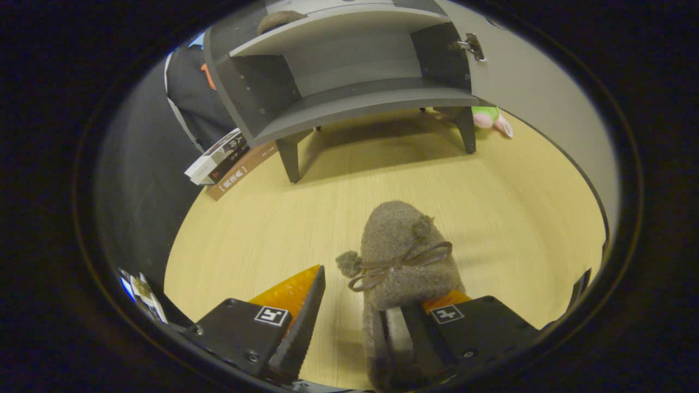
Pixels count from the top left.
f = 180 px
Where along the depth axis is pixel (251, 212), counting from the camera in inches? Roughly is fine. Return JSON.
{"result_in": 12}
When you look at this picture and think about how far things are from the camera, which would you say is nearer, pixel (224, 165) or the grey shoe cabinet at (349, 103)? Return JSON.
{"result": "grey shoe cabinet at (349, 103)"}
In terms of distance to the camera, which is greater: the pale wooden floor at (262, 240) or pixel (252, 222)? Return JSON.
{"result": "pixel (252, 222)"}
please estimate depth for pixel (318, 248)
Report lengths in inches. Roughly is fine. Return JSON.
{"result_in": 8}
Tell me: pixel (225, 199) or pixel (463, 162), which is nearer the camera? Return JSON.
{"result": "pixel (463, 162)"}
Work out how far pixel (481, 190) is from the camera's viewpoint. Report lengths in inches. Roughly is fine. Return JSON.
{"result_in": 8}
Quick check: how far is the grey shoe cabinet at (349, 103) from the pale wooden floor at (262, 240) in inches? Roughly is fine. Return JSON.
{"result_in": 11}
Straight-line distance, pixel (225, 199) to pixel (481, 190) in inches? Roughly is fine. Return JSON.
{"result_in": 23}
